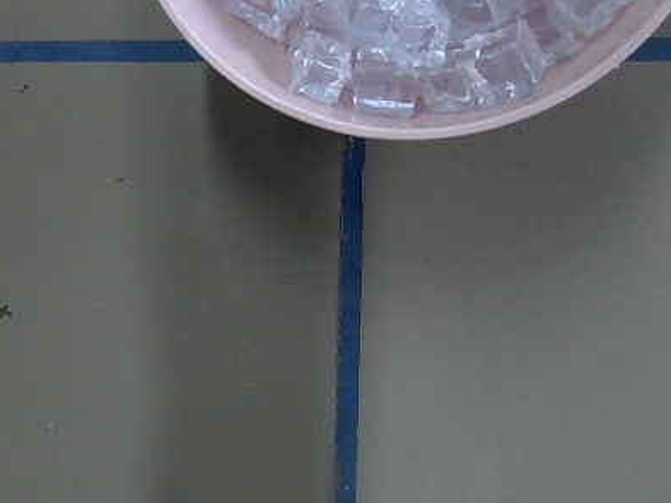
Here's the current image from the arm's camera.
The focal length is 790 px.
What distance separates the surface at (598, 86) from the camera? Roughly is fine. 34 cm
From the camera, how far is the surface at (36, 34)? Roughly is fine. 38 cm
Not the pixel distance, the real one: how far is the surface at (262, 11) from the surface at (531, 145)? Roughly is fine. 13 cm
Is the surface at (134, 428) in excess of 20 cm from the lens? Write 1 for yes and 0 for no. 1
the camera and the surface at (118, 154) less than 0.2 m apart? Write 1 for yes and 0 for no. 0
